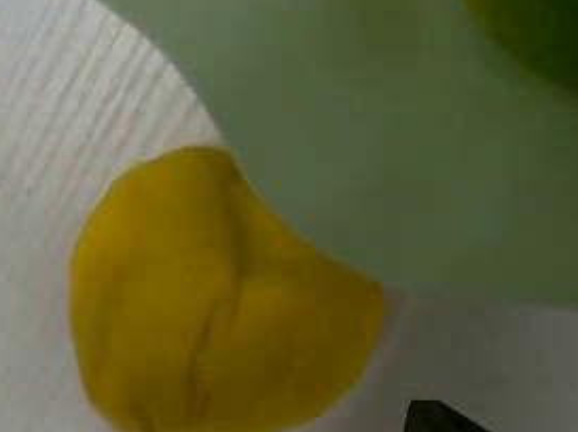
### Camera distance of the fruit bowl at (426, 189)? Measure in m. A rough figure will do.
approx. 0.14m

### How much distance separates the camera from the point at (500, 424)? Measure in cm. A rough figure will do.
approx. 20cm

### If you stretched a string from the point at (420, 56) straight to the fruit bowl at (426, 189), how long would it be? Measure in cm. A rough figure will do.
approx. 3cm

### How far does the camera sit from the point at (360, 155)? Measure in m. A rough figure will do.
approx. 0.14m

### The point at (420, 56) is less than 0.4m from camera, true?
yes

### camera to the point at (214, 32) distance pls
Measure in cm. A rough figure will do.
approx. 13cm

